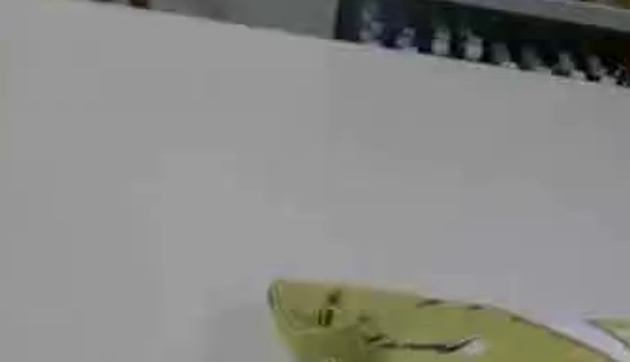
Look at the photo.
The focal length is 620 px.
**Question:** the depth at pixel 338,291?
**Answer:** about 26.7 cm

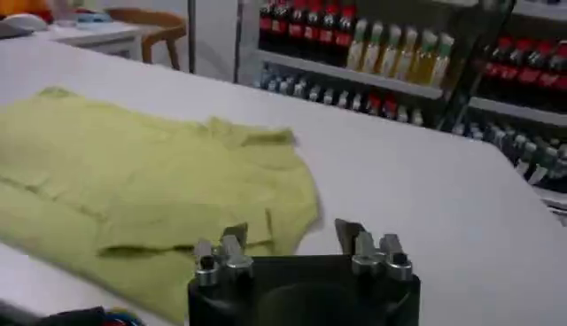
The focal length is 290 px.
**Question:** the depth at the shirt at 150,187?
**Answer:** about 35.0 cm

